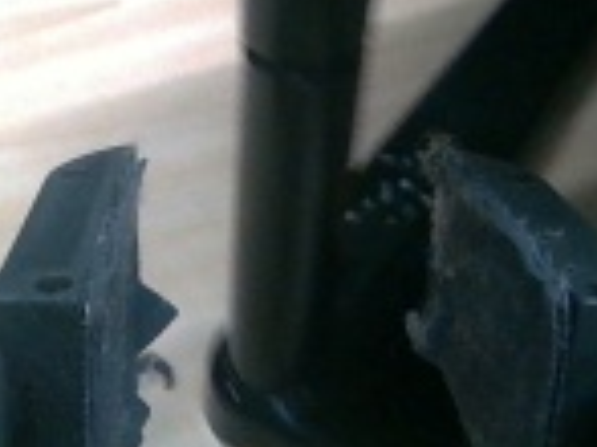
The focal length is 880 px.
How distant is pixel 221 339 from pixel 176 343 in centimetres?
1.4

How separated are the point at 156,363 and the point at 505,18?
0.480 ft

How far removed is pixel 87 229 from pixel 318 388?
0.07 meters

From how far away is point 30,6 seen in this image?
256mm

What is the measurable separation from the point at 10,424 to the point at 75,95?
16.9cm

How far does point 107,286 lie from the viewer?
0.267ft

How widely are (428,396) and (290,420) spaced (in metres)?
0.02

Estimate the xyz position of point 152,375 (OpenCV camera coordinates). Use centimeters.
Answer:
(-2.8, 2.8, 16.3)

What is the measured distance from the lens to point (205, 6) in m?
0.26

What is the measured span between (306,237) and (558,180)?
0.12 m

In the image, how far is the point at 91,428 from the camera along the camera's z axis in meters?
0.07

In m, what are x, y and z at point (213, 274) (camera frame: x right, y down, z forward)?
(-0.018, 0.011, 0.183)

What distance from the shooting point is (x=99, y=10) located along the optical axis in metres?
0.26

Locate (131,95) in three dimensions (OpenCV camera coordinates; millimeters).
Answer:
(-44, -33, 226)

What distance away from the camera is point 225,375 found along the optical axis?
0.15 meters

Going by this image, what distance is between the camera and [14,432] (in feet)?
0.22

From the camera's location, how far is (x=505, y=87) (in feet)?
0.76

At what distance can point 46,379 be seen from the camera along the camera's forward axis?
0.07 meters
